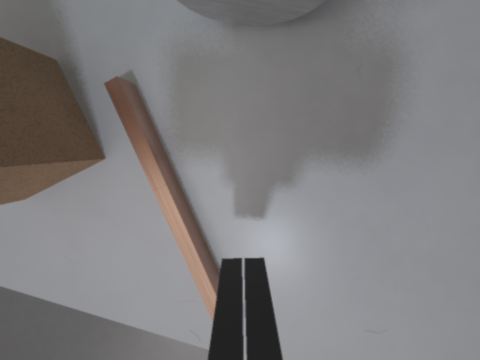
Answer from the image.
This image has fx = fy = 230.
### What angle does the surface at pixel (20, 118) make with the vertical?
0 deg

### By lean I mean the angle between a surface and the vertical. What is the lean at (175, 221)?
89 deg

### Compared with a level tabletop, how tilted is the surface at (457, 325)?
0 deg

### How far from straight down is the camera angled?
11 deg

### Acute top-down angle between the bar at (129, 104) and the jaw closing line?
68 deg

